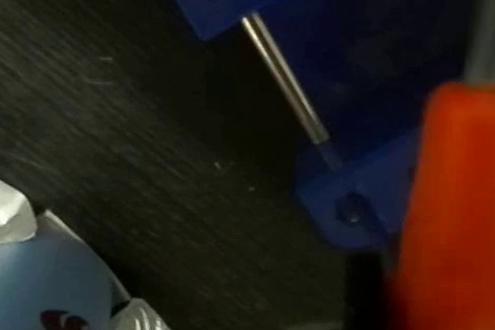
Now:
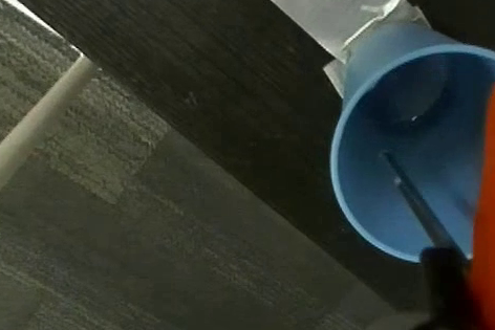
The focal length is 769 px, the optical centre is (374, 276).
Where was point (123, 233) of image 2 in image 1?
hidden
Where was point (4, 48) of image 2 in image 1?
out of view
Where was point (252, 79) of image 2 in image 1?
out of view
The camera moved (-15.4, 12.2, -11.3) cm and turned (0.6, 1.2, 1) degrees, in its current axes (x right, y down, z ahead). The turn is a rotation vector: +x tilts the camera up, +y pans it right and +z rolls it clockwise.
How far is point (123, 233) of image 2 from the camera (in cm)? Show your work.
Match in image 1: hidden, so can't triangulate
Depth by eye ≈ 141.4 cm
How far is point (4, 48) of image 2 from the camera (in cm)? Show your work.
Match in image 1: out of view, so can't triangulate
Depth by eye ≈ 123.7 cm
